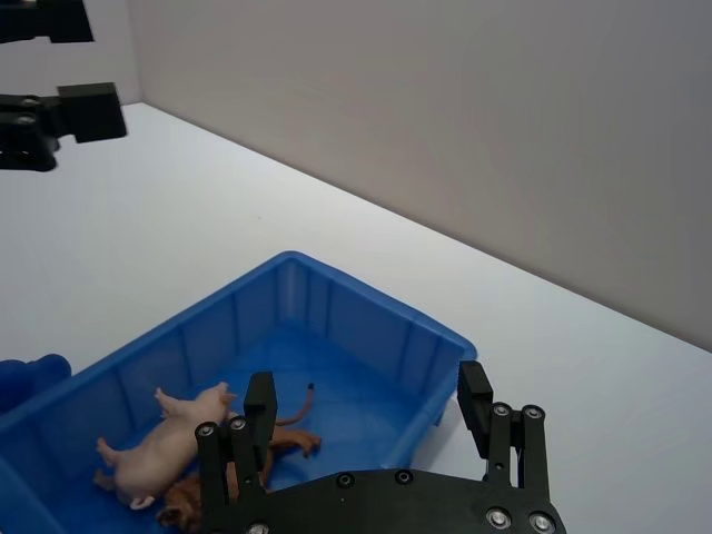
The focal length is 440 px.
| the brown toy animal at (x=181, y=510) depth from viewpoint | 231 millimeters |
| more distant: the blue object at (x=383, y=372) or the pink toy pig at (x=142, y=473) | the blue object |
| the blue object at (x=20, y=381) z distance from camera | 279 millimeters |
